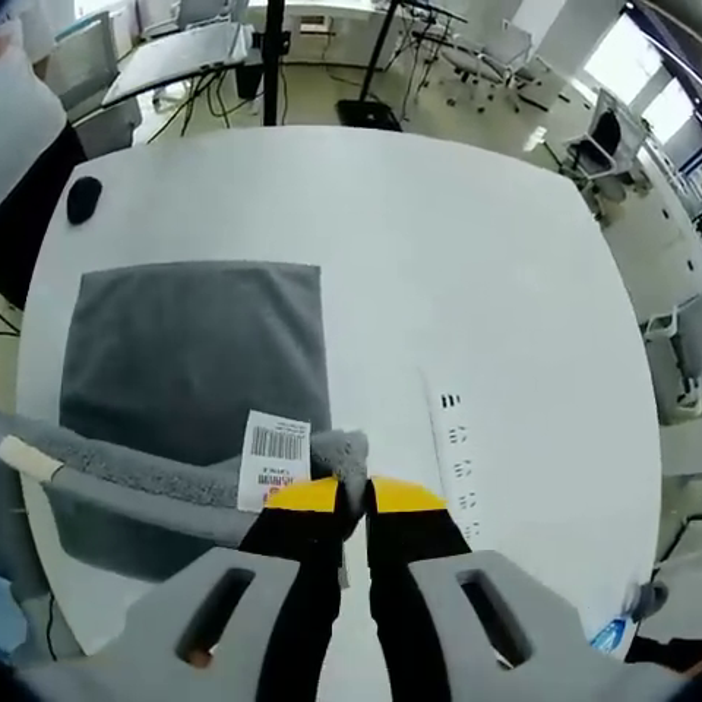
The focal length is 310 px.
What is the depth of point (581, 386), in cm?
39.3
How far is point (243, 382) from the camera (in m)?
0.31
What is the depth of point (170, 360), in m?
0.30
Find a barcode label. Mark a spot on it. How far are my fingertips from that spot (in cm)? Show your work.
Where the fingertips would meet: pixel (371, 466), depth: about 12.8 cm
Barcode label: pixel (275, 445), depth: about 13.3 cm
Forward = object depth - fingertip depth = 13.3 - 12.8 = 0.5 cm
Right of the fingertips: about -4.3 cm
Down from the fingertips: about -0.8 cm
Distance = sqrt(forward^2 + right^2 + down^2) = sqrt(0.5^2 + (-4.3)^2 + (-0.8)^2) = 4.4 cm
